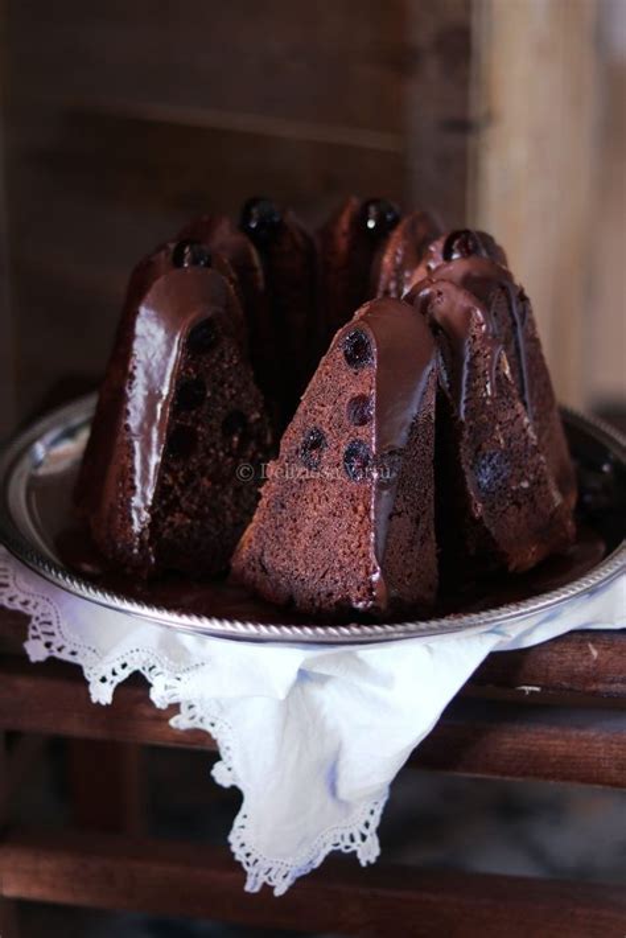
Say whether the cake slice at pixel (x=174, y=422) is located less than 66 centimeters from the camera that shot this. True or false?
false
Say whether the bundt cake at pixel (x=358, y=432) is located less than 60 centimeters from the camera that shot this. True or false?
false
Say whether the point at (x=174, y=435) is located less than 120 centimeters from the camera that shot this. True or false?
true
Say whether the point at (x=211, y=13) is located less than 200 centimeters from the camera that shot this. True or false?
true
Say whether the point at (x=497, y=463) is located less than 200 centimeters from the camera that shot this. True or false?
true
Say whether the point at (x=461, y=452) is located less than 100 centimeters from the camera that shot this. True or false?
true
